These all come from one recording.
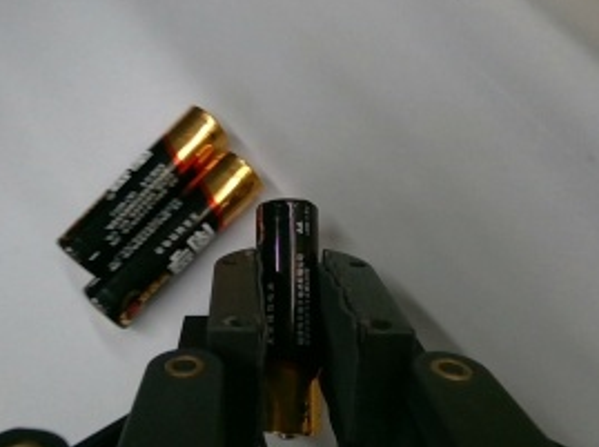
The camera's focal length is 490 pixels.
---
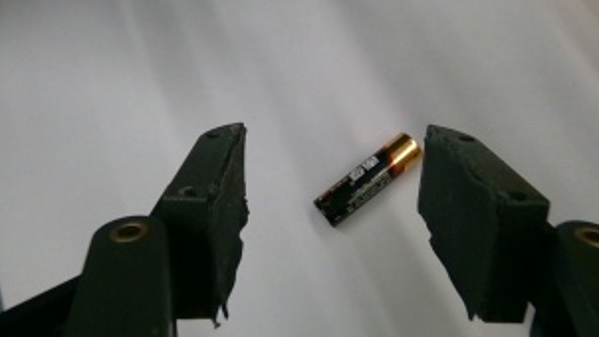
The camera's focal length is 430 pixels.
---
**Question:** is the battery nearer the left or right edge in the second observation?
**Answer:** right

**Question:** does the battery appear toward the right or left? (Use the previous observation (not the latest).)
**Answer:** left

